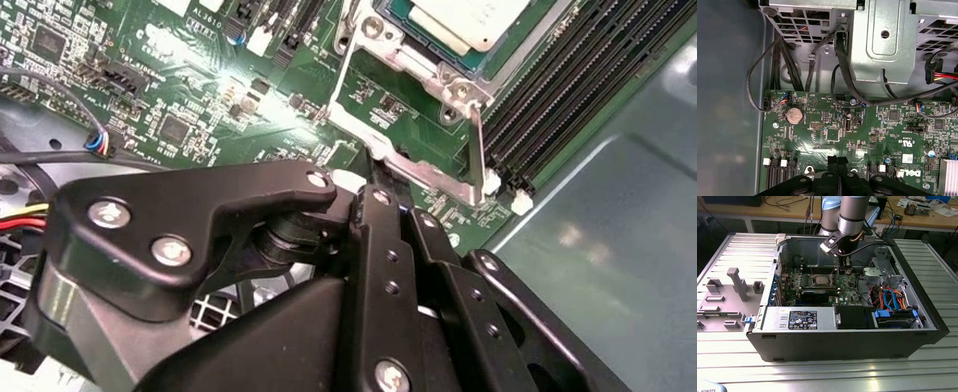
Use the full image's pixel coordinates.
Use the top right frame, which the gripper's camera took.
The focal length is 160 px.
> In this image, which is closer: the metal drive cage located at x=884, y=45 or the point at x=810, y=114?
The nearer one is the metal drive cage located at x=884, y=45.
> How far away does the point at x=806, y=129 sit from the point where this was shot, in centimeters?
It's about 20 centimeters away.
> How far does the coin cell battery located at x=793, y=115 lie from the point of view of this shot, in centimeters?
20 centimeters from the camera.
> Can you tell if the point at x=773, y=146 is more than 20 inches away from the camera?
No
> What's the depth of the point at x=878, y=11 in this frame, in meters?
About 0.12 meters.
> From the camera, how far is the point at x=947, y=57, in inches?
I'd say 8 inches.
